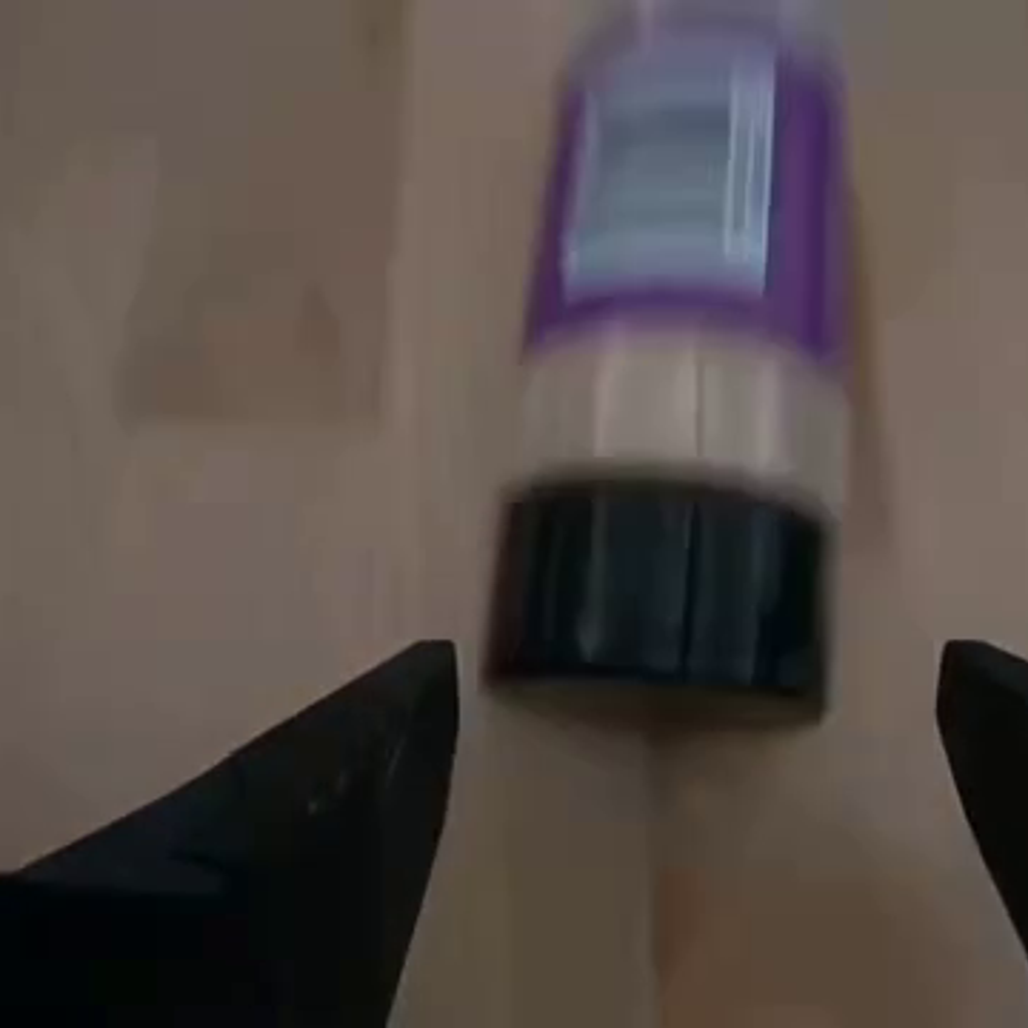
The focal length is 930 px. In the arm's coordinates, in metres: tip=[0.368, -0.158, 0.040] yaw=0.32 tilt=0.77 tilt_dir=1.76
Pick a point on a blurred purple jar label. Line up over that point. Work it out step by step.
Blurred purple jar label: pixel (686, 172)
Spot straight below the gripper: (706, 684)
Error right in the image ≈ -0.004 m
Error up in the image ≈ 0.062 m
Image right, in the arm's axes = (cos(yaw), sin(yaw)) = (cos(0.32), sin(0.32)) = (0.949, 0.315)
Image up, in the arm's axes = (-sin(yaw), cos(yaw)) = (-0.315, 0.949)
Move = error right × image right + error up × image up = -0.004 × (0.949, 0.315) + 0.062 × (-0.315, 0.949) = (-0.023, 0.058) m
Goal = tip + move = (0.368, -0.158) + (-0.023, 0.058) = (0.345, -0.100) m
Distance to move = √((-0.023)² + 0.058²) = 0.062 m
Lined up before the move (within 0.02 m)? 0.062 ≥ 0.02, so no
